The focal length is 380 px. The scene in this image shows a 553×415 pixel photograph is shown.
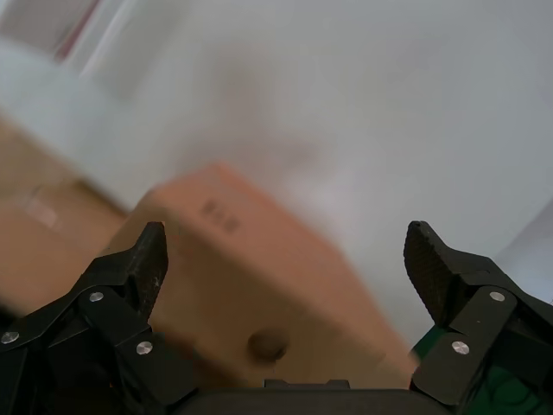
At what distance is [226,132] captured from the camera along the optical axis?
36.9 cm

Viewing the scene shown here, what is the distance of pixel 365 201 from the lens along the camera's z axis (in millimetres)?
405

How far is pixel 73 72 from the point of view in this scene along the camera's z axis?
0.337m

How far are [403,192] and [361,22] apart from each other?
0.576 ft

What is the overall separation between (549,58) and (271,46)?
282 millimetres

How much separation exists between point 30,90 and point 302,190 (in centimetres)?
27.7

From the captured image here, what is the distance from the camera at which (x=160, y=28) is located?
1.114ft

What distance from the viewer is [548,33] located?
38.8cm

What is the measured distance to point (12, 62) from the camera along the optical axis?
1.076 ft

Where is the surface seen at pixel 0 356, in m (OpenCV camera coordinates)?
(-0.065, 0.035, 0.084)

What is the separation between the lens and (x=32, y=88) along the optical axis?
335 millimetres

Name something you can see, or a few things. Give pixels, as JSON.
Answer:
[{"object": "box", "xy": [251, 277]}]

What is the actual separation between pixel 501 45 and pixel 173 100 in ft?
1.079

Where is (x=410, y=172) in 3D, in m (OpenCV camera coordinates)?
(0.141, -0.037, 0.404)

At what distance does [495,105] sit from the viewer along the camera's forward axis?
0.399 metres
